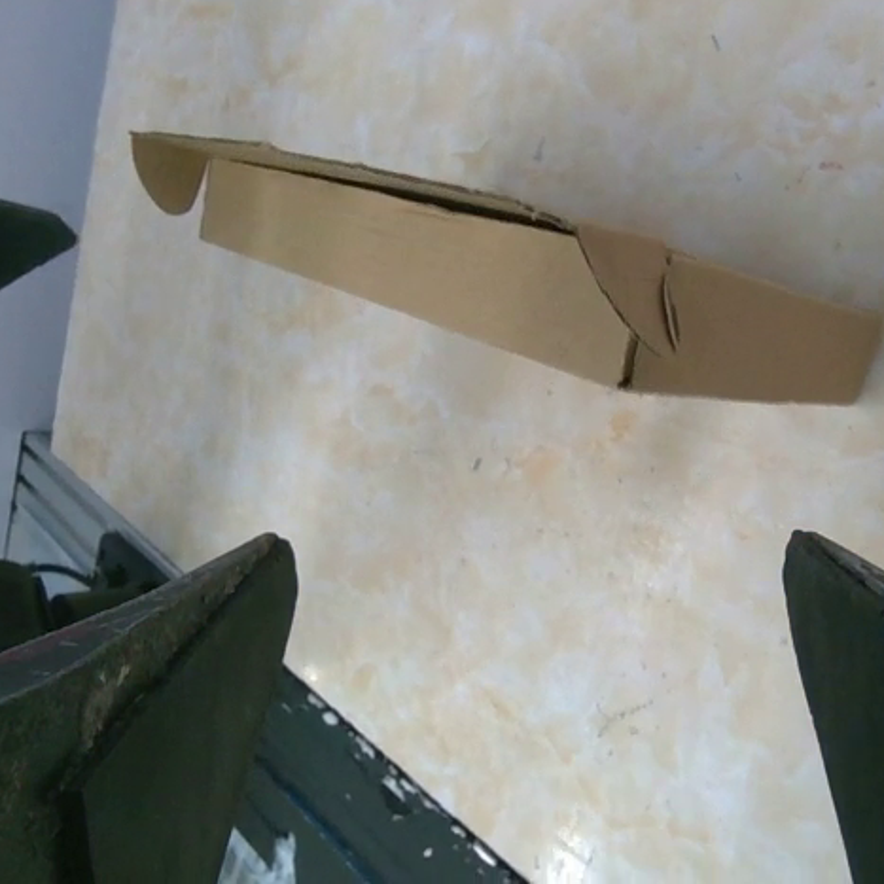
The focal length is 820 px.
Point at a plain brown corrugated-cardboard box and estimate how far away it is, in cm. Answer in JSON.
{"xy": [574, 292], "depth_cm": 17.9}
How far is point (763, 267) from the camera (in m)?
0.298
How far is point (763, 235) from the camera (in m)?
0.298
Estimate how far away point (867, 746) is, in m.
0.110
